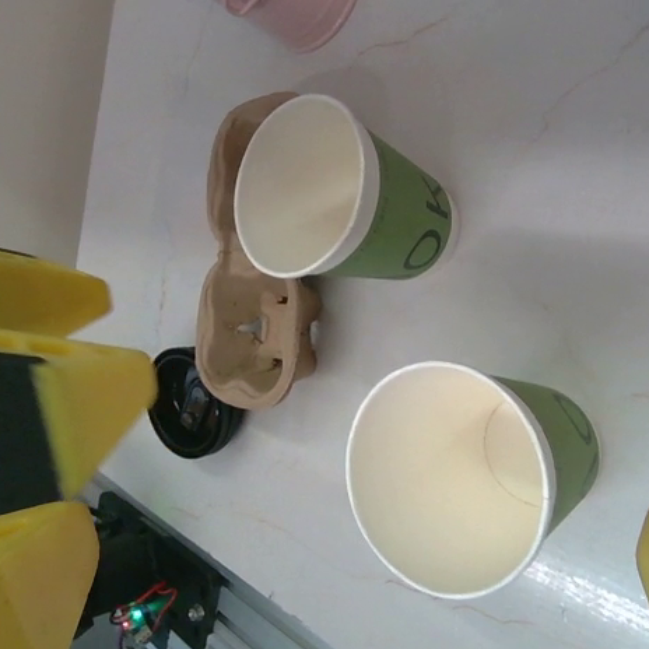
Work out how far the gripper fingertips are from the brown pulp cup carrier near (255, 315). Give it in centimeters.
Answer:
34.3 cm
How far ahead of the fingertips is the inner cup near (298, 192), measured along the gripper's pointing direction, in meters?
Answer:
0.248 m
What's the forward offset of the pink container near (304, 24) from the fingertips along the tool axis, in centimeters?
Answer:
37.7 cm
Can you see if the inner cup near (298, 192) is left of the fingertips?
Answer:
Yes
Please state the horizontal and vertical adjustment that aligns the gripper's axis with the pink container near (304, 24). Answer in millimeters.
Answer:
Left 45 mm / up 96 mm
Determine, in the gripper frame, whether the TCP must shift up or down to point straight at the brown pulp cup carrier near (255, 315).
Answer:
Down
